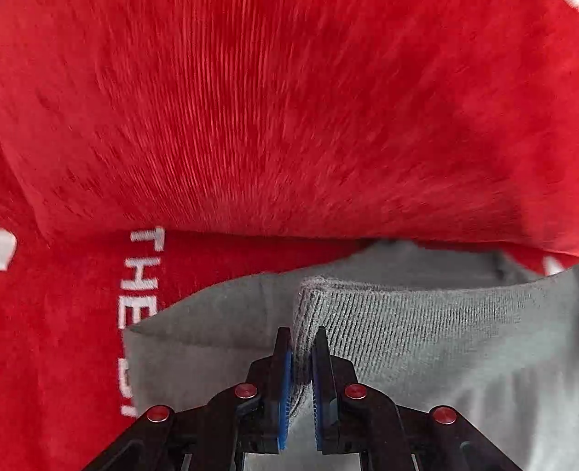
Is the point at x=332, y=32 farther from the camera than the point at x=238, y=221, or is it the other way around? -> The point at x=238, y=221 is more distant.
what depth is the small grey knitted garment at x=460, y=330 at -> Maybe 5.4 inches.
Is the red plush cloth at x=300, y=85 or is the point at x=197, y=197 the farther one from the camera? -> The farther one is the point at x=197, y=197.
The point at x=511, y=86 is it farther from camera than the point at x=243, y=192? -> no
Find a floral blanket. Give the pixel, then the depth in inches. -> This image doesn't seem to have a floral blanket in it.
